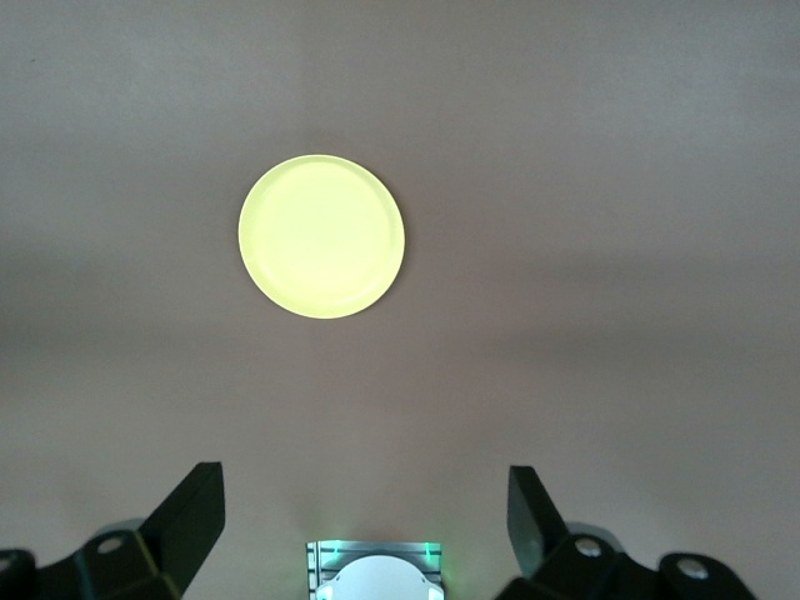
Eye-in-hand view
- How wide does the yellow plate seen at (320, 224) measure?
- around 183 millimeters
